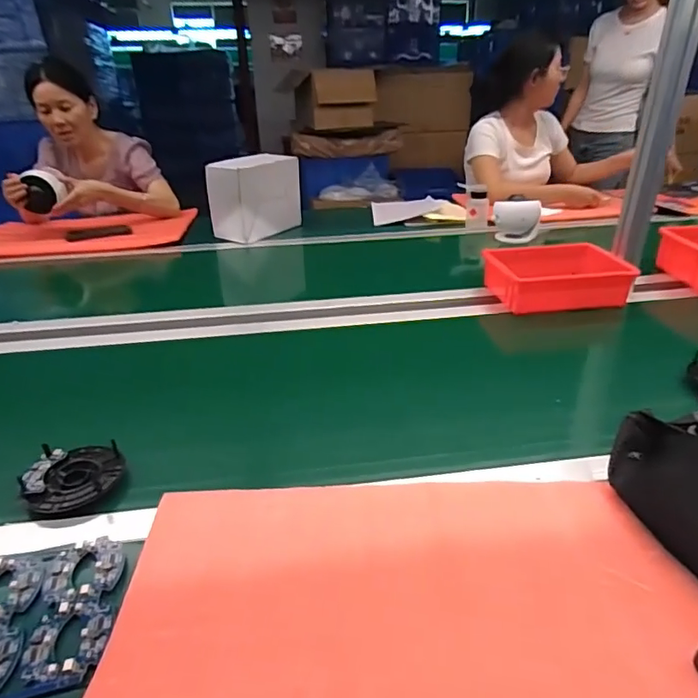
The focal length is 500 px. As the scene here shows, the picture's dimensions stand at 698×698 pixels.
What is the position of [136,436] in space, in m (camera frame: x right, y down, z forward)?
(-0.466, 0.191, 1.108)

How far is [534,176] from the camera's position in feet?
5.798

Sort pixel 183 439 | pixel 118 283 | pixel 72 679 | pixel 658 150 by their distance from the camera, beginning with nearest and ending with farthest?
1. pixel 72 679
2. pixel 658 150
3. pixel 183 439
4. pixel 118 283

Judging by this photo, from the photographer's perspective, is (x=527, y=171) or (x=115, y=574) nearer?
(x=115, y=574)

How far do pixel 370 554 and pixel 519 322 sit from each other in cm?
61.7

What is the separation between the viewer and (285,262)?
1507mm

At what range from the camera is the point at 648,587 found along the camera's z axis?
427mm

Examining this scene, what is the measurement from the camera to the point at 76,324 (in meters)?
0.966

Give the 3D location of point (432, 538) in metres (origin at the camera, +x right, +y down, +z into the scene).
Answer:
(0.080, 0.181, 0.483)

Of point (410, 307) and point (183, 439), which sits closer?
point (410, 307)

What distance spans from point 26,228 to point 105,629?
142.3cm

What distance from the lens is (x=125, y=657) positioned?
38.2 centimetres

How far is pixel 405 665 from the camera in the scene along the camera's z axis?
38.5 cm

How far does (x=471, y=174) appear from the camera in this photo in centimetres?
173.5

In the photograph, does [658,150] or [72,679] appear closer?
[72,679]

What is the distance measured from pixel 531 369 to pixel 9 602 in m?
0.855

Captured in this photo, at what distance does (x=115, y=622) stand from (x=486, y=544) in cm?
33.1

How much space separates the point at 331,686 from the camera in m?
0.368

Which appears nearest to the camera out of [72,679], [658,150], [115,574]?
[72,679]

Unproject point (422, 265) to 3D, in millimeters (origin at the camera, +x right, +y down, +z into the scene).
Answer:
(226, -258, 1556)

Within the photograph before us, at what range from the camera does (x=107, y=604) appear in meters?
0.430

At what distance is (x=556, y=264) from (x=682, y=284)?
28.3 centimetres

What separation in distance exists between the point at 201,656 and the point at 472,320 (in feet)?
2.452
